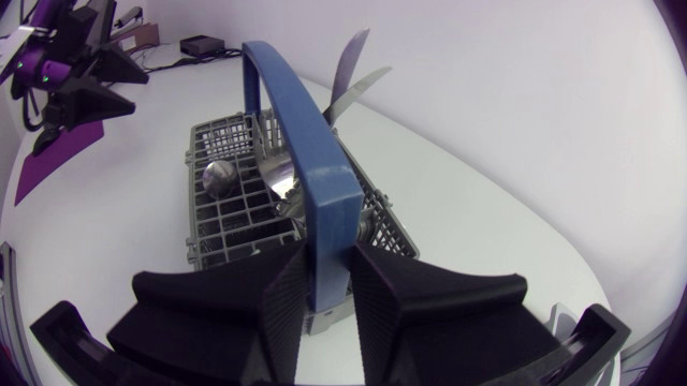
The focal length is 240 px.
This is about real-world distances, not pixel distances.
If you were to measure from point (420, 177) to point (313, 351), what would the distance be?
331mm

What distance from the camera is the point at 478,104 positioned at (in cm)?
41.8

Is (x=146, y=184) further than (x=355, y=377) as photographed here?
Yes

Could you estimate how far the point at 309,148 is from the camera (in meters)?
0.084

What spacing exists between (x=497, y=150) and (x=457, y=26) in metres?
0.270

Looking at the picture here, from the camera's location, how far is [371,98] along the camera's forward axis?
57.7 cm

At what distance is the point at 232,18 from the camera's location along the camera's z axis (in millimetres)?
740

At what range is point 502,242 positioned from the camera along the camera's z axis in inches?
13.18

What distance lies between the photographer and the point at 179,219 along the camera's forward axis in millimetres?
282

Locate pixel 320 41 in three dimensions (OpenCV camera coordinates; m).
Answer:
(-0.036, -0.374, 0.577)

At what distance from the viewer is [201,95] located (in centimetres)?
52.9

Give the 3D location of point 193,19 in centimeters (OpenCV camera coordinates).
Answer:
(-73.6, -84.8, 91.8)

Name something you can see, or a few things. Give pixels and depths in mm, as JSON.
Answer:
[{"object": "blue handle", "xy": [304, 161], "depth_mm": 80}]

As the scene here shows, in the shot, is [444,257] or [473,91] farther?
[473,91]

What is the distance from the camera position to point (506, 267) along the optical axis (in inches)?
11.78

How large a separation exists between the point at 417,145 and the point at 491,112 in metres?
0.178

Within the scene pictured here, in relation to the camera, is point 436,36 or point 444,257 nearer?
point 444,257

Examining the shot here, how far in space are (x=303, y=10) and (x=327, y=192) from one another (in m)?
0.676
